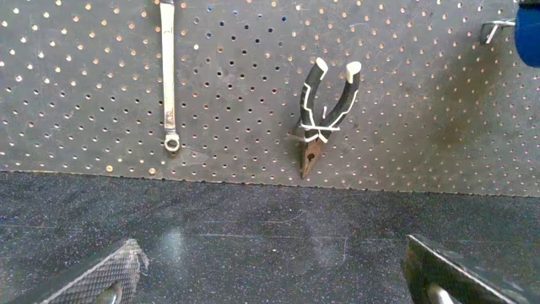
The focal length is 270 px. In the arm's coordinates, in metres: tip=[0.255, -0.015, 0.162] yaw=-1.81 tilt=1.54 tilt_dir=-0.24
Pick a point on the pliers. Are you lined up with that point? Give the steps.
Pliers: pixel (310, 154)
Where the gripper would land if it went straight down: below the picture
Gap right in the picture ≈ 0.059 m
Gap up in the picture ≈ 0.248 m
Picture right, in the arm's axes = (cos(yaw), sin(yaw)) = (cos(-1.81), sin(-1.81)) = (-0.237, -0.972)
Picture up, in the arm's axes = (-sin(yaw), cos(yaw)) = (0.972, -0.237)
Move = gap right · picture right + gap up · picture up = 0.059 · (-0.237, -0.972) + 0.248 · (0.972, -0.237) = (0.227, -0.116) m
Target = tip + move = (0.255, -0.015) + (0.227, -0.116) = (0.482, -0.131) m
Distance to move = √(0.227² + (-0.116)²) = 0.255 m
Lined up (within 0.02 m)? 0.255 ≥ 0.02, so no
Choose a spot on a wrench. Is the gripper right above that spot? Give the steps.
Wrench: pixel (170, 77)
Where the gripper would land if it went straight down: below the picture
Gap right in the picture ≈ -0.117 m
Gap up in the picture ≈ 0.225 m
Picture right, in the arm's axes = (cos(yaw), sin(yaw)) = (cos(-1.81), sin(-1.81)) = (-0.237, -0.972)
Picture up, in the arm's axes = (-sin(yaw), cos(yaw)) = (0.972, -0.237)
Move = gap right · picture right + gap up · picture up = -0.117 · (-0.237, -0.972) + 0.225 · (0.972, -0.237) = (0.246, 0.060) m
Target = tip + move = (0.255, -0.015) + (0.246, 0.060) = (0.501, 0.045) m
Distance to move = √(0.246² + 0.060²) = 0.253 m
Lined up (within 0.02 m)? 0.253 ≥ 0.02, so no
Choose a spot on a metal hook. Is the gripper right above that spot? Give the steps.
Metal hook: pixel (504, 23)
Where the gripper would land if it went straight down: below the picture
Gap right in the picture ≈ 0.235 m
Gap up in the picture ≈ 0.281 m
Picture right, in the arm's axes = (cos(yaw), sin(yaw)) = (cos(-1.81), sin(-1.81)) = (-0.237, -0.972)
Picture up, in the arm's axes = (-sin(yaw), cos(yaw)) = (0.972, -0.237)
Move = gap right · picture right + gap up · picture up = 0.235 · (-0.237, -0.972) + 0.281 · (0.972, -0.237) = (0.217, -0.295) m
Target = tip + move = (0.255, -0.015) + (0.217, -0.295) = (0.472, -0.310) m
Distance to move = √(0.217² + (-0.295)²) = 0.366 m
Lined up (within 0.02 m)? 0.366 ≥ 0.02, so no
